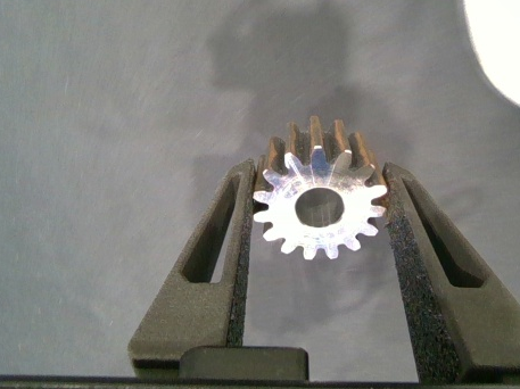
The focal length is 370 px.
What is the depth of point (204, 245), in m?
0.088
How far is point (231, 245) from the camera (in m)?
0.087
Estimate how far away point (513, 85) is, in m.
0.176
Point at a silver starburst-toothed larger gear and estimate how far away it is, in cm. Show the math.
Pixel: (323, 192)
Edges: (309, 258), (330, 132)
Size in pixels = √((330 - 309)² + (258 - 132)²) = 128 px
Actual size ≈ 4.2 cm
Depth = focal length × actual size / size in pixels = 370 × 4.2 / 128 = 12.1 cm
